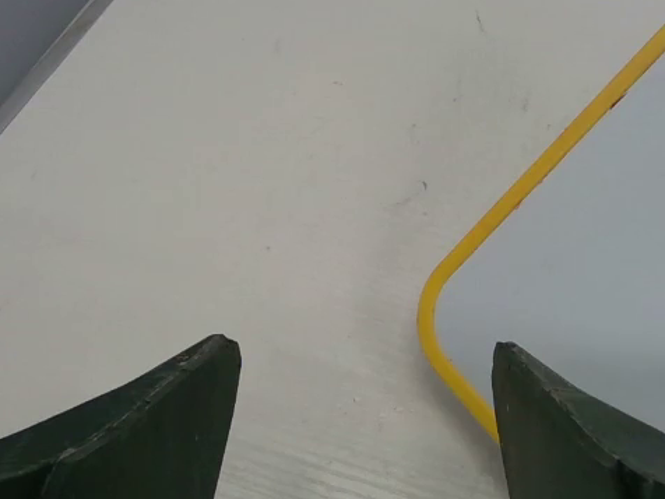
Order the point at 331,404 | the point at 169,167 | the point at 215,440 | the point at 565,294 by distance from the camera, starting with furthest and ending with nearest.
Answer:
the point at 169,167, the point at 331,404, the point at 565,294, the point at 215,440

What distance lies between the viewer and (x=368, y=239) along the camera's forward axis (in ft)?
0.84

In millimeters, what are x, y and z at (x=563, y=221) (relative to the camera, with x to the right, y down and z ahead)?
(75, -9, 190)

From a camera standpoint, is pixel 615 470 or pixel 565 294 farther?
pixel 565 294

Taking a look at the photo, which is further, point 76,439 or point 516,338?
point 516,338

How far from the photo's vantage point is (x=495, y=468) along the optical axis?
201 mm

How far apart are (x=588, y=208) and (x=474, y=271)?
0.04 meters

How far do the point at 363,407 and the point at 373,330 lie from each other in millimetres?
31

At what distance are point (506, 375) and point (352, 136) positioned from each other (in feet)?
0.60

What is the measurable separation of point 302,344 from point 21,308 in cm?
11.4

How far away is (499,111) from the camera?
0.29m

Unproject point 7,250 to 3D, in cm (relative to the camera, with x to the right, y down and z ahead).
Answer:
(-13.5, 0.1, 26.4)

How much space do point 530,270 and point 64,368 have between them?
17.4cm

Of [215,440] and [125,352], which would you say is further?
[125,352]

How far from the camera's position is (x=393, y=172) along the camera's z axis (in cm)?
27.4

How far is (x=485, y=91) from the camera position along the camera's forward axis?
0.30 m

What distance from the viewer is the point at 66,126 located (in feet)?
0.99

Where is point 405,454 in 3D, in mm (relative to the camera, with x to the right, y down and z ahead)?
(26, 72, 206)

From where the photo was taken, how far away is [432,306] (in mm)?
208

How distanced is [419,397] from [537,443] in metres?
0.12

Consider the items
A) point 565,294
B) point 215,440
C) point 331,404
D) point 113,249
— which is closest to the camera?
point 215,440

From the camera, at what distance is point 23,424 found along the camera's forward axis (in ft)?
0.73

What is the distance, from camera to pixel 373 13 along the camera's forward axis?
13.15 inches
